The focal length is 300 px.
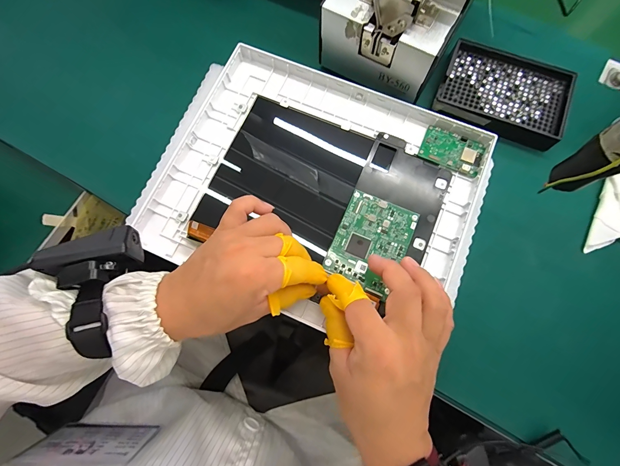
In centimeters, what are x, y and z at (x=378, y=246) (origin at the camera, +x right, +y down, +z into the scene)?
(6.7, 1.3, 29.2)

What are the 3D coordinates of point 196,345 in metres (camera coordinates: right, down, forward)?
(-0.169, 0.168, 0.445)

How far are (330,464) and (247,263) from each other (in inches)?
13.55

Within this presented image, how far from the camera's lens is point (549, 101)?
13.26 inches

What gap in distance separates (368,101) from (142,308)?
0.989 ft

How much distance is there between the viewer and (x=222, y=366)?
1.458ft

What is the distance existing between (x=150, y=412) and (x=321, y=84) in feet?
1.369

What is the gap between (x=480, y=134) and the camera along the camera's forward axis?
1.036 feet

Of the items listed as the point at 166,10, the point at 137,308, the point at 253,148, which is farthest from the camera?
the point at 253,148

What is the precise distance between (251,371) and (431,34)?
493 millimetres

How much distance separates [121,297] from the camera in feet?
0.737

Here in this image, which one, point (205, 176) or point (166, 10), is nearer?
point (205, 176)

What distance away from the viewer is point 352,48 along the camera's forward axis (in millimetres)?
314

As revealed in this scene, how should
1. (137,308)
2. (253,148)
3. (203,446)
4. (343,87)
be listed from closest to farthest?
(137,308), (203,446), (343,87), (253,148)

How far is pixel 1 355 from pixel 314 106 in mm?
345

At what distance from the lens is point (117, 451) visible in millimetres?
261

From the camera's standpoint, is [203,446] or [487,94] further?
[487,94]

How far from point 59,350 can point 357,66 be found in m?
0.378

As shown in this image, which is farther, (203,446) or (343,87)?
(343,87)

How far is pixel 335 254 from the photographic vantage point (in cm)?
29.1

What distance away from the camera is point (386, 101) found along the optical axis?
327 mm

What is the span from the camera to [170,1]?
1.656ft

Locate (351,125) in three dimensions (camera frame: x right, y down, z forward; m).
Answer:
(0.045, -0.118, 0.329)
